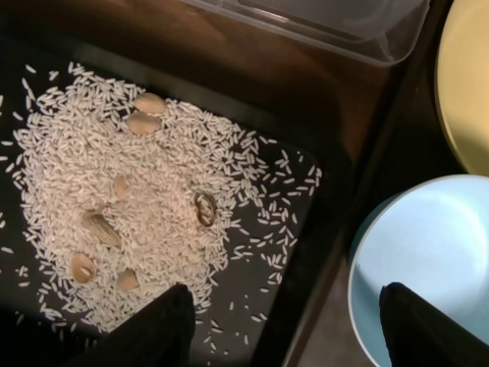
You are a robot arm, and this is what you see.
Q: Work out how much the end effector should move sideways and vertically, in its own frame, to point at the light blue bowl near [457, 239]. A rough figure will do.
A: 12 cm to the right, then 6 cm down
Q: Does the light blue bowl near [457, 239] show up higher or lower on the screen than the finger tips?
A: higher
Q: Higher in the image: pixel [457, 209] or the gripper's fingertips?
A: pixel [457, 209]
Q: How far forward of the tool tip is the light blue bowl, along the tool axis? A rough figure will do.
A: 11 cm
